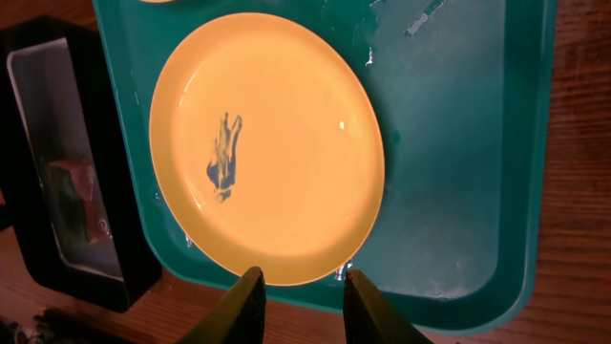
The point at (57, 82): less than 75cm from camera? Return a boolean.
True
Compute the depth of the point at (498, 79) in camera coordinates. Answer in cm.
Around 15.5cm
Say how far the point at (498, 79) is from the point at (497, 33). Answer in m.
Around 0.022m
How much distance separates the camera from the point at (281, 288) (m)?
Around 0.242m
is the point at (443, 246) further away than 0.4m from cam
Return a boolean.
False
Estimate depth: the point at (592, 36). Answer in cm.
Around 13.8cm
